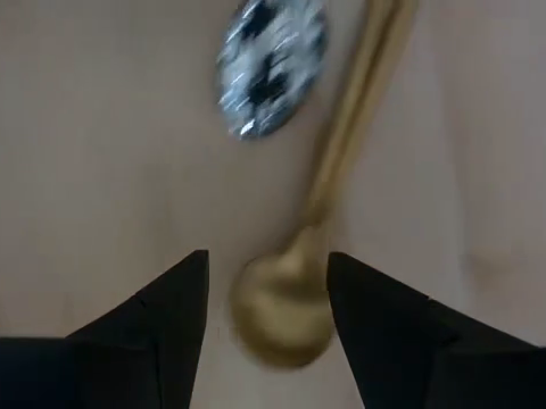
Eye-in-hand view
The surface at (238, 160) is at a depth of five inches.
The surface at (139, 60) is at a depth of five inches.
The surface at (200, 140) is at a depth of five inches.
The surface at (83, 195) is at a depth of five inches.
